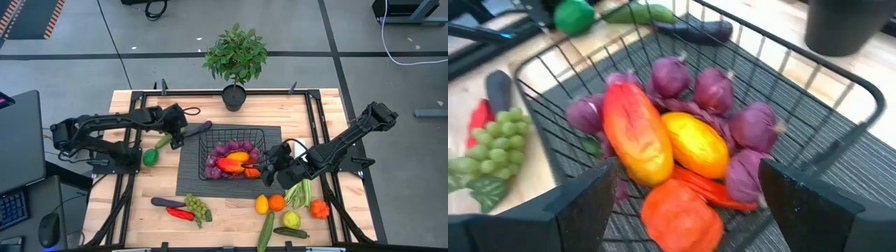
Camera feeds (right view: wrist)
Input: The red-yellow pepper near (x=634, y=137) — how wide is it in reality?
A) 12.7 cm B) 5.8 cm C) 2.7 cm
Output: B)
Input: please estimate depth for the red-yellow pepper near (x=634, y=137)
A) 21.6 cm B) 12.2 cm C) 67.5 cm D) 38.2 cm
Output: A)
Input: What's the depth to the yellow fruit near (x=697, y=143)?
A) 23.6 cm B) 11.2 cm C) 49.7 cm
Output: A)
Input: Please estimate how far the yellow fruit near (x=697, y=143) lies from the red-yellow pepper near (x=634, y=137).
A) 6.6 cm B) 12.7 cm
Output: A)
